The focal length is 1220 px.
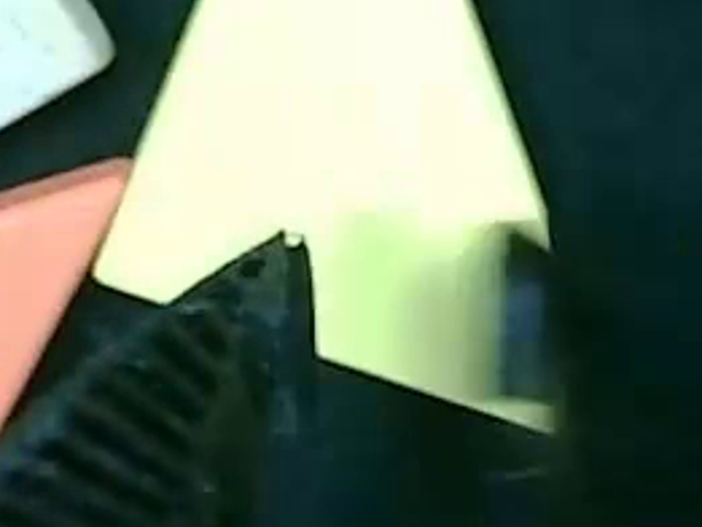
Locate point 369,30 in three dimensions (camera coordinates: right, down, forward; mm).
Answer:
(2, -26, 137)

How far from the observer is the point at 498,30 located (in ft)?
0.46

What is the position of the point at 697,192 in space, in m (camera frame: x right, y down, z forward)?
(0.044, -0.009, 0.153)

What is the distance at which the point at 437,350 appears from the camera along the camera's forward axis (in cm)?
15.3

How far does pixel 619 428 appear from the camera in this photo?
0.10 metres

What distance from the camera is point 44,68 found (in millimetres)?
131

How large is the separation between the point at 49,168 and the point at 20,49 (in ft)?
0.06

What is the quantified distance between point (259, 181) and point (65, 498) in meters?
0.05

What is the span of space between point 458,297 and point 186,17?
1.83 inches

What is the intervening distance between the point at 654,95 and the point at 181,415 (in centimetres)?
7.3

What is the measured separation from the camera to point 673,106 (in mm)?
147

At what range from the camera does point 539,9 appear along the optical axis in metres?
0.14

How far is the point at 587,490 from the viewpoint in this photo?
0.10 metres

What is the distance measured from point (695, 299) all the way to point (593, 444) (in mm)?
66

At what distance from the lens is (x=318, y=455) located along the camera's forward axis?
0.535ft

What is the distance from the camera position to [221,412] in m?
0.11

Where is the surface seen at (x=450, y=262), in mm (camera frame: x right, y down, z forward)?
(12, 0, 146)

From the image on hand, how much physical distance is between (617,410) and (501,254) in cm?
4.5
